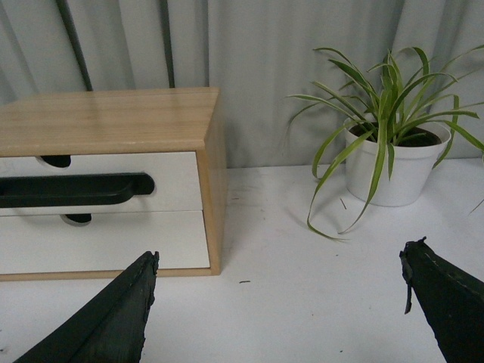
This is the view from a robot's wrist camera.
**Give the horizontal offset in the image from the fingertips to the drawer seen at (39, 243). [cm]**
28.2 centimetres to the left

**What is the depth gap between the gripper fingertips and the drawer seen at (39, 243), along the approach direction only (cm)?**
23.1 centimetres

